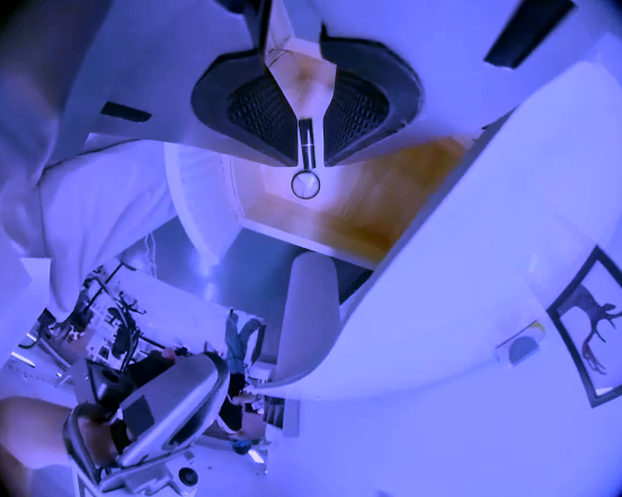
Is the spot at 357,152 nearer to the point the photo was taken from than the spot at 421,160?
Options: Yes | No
Yes

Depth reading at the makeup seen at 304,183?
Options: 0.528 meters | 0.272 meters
0.272 meters

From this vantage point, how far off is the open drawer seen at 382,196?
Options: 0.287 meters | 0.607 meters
0.287 meters

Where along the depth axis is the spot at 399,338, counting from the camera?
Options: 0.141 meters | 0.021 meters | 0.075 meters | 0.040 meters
0.141 meters

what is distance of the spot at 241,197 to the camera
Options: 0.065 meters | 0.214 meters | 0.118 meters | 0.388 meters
0.214 meters

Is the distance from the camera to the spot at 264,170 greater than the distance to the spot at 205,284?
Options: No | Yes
No

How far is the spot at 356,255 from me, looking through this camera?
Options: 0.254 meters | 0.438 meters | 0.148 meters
0.254 meters

